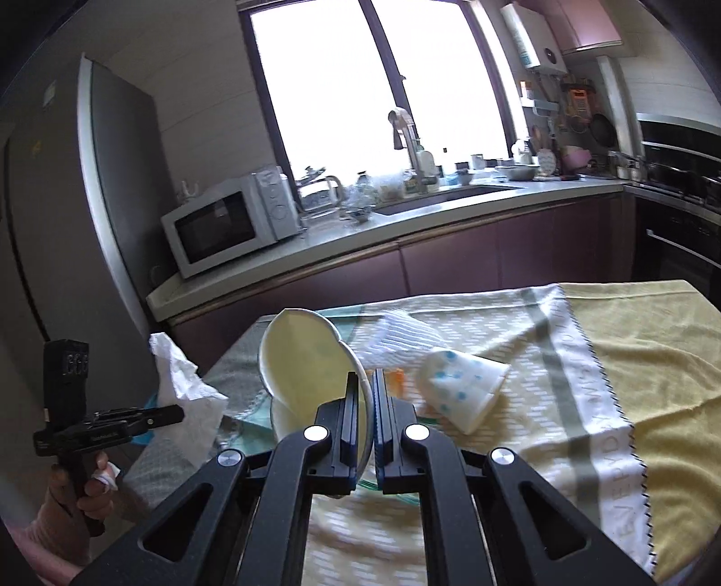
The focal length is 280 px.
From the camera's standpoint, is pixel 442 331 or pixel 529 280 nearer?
pixel 442 331

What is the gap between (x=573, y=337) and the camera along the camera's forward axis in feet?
0.93

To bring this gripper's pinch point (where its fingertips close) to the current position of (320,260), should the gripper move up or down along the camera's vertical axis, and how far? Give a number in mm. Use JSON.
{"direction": "up", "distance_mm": 174}

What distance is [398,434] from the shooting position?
3.20 inches

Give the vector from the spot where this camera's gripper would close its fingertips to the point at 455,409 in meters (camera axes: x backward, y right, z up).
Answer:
(-0.095, 0.081, -0.049)

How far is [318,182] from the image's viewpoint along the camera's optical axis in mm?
1071

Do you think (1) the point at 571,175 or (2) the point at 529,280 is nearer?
(2) the point at 529,280

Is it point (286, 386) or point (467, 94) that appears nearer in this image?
point (286, 386)

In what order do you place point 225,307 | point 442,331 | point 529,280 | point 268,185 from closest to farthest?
point 442,331
point 225,307
point 268,185
point 529,280

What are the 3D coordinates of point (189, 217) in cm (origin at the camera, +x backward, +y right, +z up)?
(-75.2, -57.4, 31.5)

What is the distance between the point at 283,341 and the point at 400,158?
1.40 m

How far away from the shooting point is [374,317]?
0.46m

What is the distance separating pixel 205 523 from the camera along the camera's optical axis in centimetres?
4.2

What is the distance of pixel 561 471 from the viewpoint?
15.4cm

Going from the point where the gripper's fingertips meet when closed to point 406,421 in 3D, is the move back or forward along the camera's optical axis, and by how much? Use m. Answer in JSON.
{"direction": "back", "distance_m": 0.041}

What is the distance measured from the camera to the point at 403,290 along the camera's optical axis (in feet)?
2.62

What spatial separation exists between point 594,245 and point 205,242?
1632mm

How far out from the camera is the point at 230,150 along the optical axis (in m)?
0.98

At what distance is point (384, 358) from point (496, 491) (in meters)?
0.28

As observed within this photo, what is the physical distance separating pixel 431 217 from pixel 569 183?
2.736 feet

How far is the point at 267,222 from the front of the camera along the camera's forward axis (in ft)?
2.68

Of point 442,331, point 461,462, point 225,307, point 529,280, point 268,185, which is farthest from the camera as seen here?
point 529,280

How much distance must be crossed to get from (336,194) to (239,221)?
1.530ft

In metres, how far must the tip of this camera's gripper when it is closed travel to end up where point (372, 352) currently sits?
0.22

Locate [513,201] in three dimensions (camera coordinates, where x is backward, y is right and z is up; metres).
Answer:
(-0.765, 0.498, 0.367)

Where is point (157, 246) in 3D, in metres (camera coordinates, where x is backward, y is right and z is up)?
(-0.766, -0.726, 0.234)

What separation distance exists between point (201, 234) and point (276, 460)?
36.87 inches
